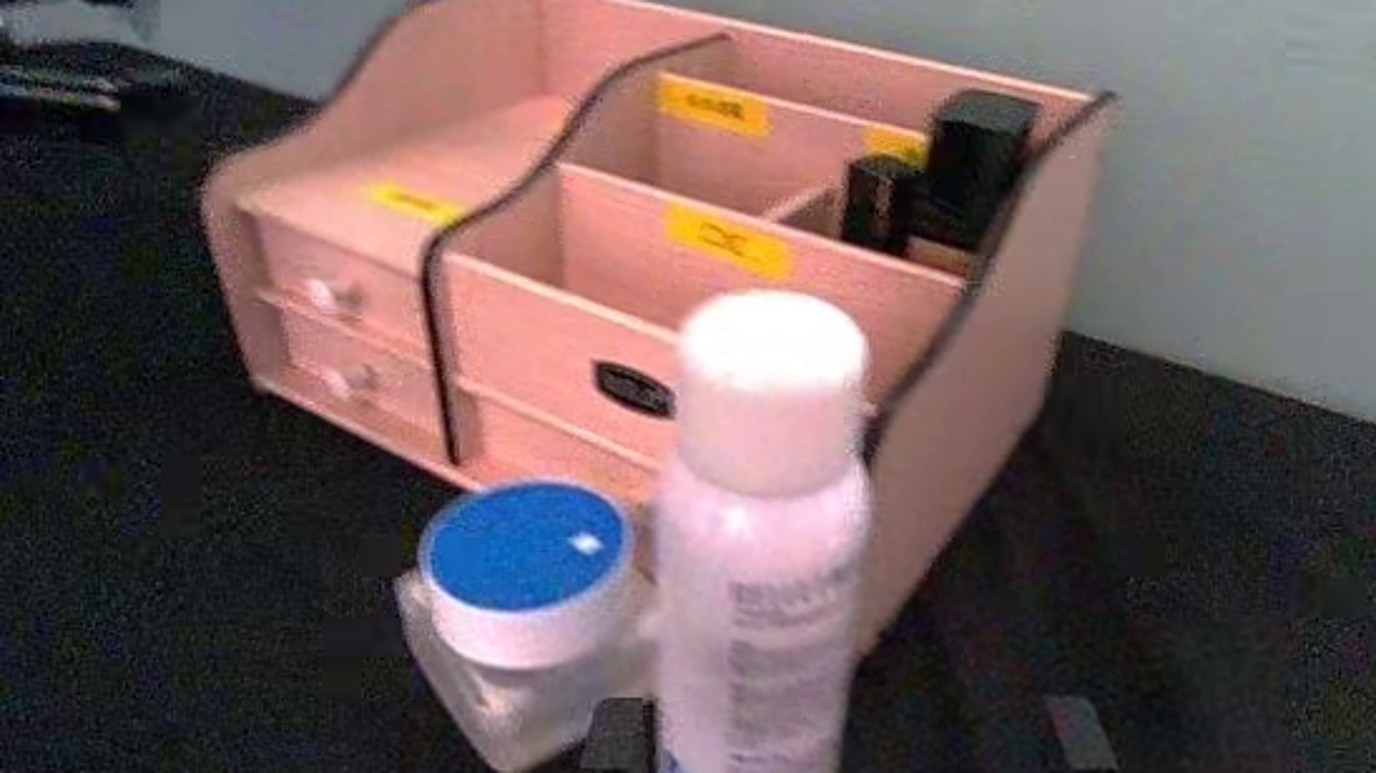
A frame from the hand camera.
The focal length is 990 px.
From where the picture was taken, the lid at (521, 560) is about 25.5 cm away.
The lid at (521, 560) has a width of 5.1 cm.
